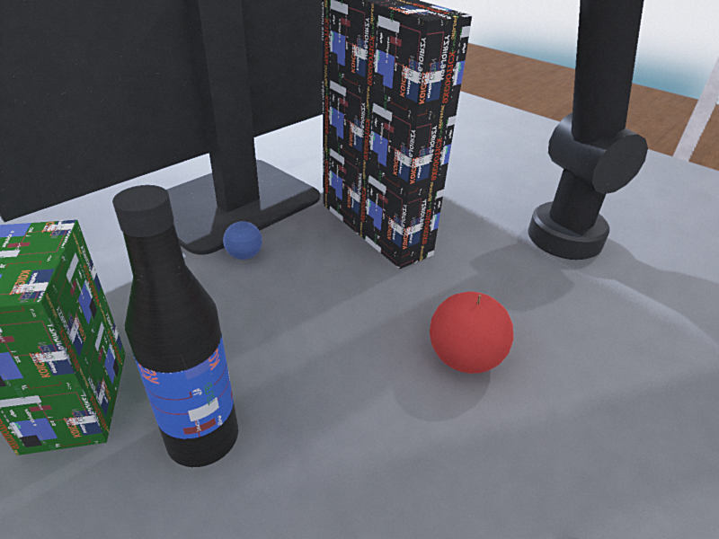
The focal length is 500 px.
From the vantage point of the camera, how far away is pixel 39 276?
0.34 m

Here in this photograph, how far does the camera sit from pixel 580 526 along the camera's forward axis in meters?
0.38

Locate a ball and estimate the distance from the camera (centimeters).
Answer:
(243,240), 59.2 centimeters

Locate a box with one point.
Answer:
(390, 118)

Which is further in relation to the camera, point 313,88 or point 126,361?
point 313,88

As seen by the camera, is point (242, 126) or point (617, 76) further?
point (242, 126)

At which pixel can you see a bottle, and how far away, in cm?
(174, 334), 31.9 cm

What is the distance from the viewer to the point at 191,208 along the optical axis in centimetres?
69.3

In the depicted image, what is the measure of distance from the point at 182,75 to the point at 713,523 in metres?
0.66

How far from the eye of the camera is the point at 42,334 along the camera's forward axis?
0.34 m

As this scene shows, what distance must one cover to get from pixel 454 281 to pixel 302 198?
25.9cm

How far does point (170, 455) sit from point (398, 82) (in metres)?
0.40

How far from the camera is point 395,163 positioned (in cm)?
55.5

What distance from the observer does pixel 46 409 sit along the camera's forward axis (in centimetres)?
38.0

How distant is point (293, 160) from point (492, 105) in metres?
0.50

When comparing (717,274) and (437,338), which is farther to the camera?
(717,274)

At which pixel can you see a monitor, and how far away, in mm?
(156, 103), 573 mm

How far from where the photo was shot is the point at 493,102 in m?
1.11

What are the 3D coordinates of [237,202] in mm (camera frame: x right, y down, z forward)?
(-168, -93, 694)

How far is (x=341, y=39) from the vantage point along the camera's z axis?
1.846 ft

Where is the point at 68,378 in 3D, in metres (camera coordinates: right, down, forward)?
(-0.212, 0.080, 0.366)
